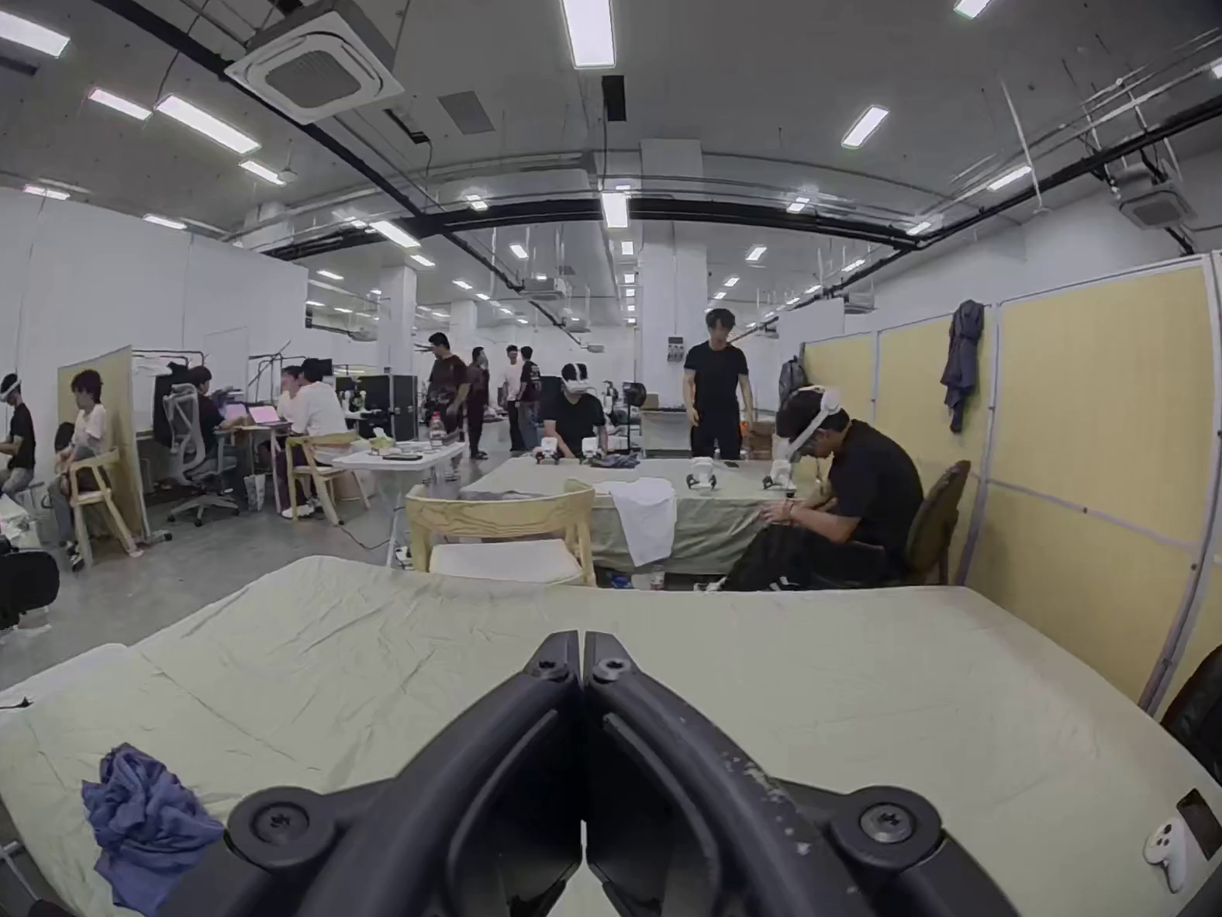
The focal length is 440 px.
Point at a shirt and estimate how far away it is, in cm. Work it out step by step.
Position in the image: (716, 370)
Endpoints: (711, 414), (717, 350)
Size in pixels = sqrt((717 - 711)^2 + (414 - 350)^2) = 64 px
Physical size ≈ 47.7 cm
Distance from the camera = focal length * physical size / size in pixels = 440 * 47.7 / 64 = 327.9 cm
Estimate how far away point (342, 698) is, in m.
0.580
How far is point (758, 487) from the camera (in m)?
2.206
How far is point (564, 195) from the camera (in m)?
6.112
